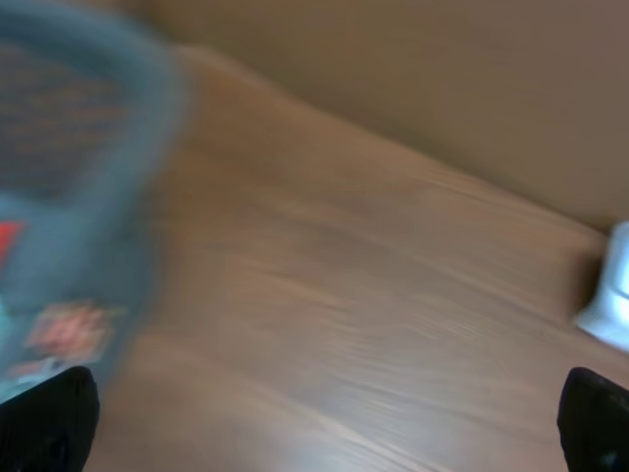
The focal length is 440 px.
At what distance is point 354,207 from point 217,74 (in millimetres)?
287

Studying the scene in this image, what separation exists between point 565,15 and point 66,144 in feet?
1.661

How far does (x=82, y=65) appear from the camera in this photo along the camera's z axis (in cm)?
27.0

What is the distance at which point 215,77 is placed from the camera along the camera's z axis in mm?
637

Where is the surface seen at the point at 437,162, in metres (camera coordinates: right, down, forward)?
(0.178, -0.107, 0.629)

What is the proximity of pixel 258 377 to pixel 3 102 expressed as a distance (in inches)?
13.55

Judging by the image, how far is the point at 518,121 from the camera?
21.30 inches

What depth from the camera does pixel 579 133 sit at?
51.7 cm

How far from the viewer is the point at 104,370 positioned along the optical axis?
430 millimetres

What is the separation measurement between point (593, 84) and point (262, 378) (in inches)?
18.65

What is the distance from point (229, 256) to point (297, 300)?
0.095 meters

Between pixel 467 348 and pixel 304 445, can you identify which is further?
pixel 467 348

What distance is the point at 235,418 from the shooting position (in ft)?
1.408

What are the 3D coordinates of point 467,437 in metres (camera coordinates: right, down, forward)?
(0.161, 0.213, 0.453)

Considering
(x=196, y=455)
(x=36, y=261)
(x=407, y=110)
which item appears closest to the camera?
(x=196, y=455)

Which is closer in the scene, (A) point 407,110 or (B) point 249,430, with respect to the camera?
(B) point 249,430

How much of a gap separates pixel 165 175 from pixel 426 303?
1.167 feet

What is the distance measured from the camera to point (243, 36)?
0.640 meters

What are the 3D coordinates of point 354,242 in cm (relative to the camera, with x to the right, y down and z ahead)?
(5.0, 0.8, 54.3)

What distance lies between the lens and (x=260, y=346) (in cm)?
46.6

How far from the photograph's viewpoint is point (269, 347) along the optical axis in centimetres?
46.7

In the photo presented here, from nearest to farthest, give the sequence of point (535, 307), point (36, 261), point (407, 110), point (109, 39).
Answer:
point (109, 39) < point (36, 261) < point (535, 307) < point (407, 110)

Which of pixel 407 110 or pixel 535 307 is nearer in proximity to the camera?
pixel 535 307
